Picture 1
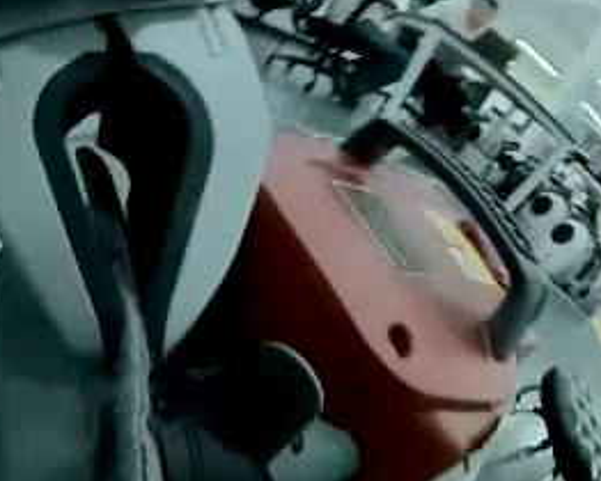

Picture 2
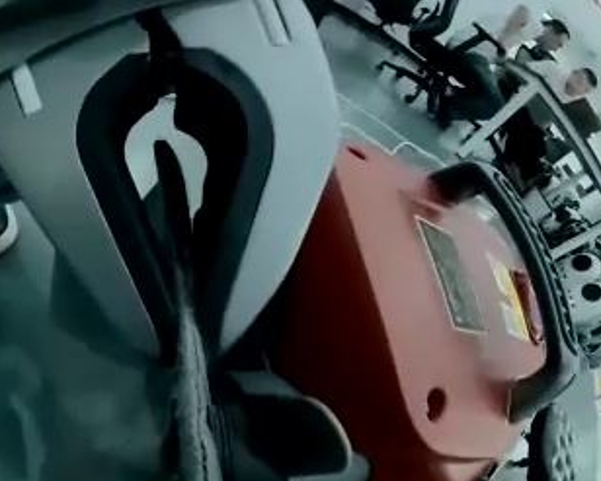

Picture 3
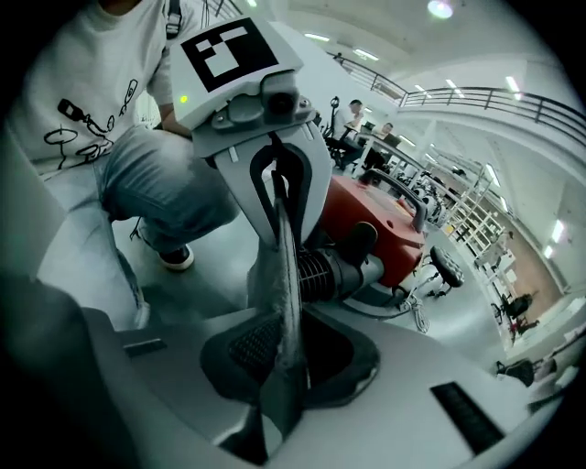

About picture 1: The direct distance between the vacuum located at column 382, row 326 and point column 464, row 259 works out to 116 millimetres.
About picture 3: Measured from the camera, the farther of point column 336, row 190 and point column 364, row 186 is point column 364, row 186.
